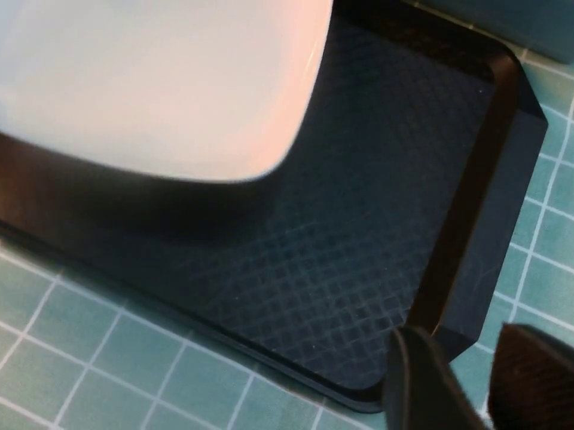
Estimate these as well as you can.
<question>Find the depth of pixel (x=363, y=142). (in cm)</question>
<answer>Approximately 40.8 cm.</answer>
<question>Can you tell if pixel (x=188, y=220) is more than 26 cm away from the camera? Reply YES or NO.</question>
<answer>YES</answer>
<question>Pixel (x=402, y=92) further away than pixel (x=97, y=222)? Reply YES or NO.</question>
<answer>YES</answer>
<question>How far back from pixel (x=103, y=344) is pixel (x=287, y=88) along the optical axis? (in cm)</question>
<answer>Depth difference is 5.7 cm.</answer>
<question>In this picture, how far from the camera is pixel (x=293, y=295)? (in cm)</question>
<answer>I'd say 36.5 cm.</answer>
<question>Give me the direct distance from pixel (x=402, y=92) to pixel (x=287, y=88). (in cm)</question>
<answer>I'd say 9.3 cm.</answer>
